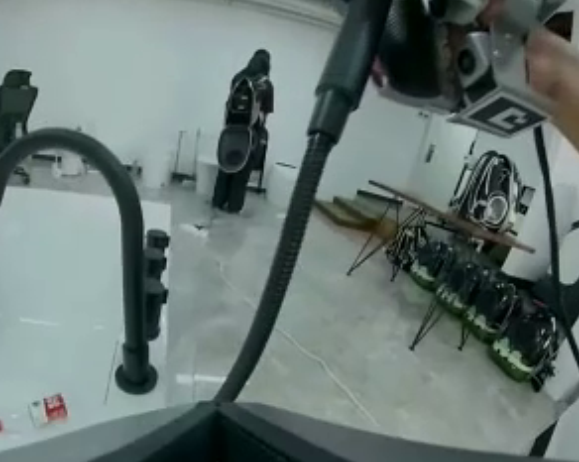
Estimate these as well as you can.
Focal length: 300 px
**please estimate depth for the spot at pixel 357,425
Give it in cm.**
104.2 centimeters

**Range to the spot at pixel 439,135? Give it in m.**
4.824 meters

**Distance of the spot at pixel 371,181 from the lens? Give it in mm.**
2225 millimeters

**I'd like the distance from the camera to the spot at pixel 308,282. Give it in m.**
2.095 meters

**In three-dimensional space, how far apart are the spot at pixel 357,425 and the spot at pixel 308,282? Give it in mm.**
1129 millimeters

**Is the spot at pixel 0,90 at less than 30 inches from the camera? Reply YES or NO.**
NO

